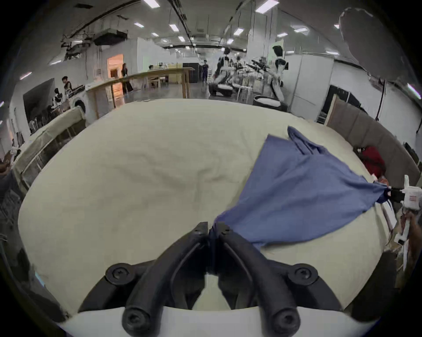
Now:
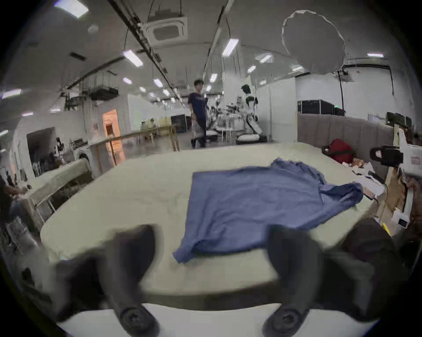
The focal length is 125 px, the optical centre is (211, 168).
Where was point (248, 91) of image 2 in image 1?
[280, 54]
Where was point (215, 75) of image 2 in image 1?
[240, 30]
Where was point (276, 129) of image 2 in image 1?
[297, 101]
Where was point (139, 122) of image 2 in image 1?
[147, 67]
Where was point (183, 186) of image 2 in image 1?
[205, 152]
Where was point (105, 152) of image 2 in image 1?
[105, 98]
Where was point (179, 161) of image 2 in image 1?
[193, 110]
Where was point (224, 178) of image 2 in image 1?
[270, 153]
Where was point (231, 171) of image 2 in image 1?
[275, 142]
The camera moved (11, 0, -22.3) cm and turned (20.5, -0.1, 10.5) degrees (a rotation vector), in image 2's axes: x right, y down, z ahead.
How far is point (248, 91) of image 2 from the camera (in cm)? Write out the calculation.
Same point in image 1: (280, 54)
Lens distortion: too large to triangulate
Depth ≈ 235.5 cm
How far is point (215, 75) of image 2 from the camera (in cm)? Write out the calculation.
Same point in image 1: (240, 30)
Lens distortion: too large to triangulate
Depth ≈ 595.4 cm
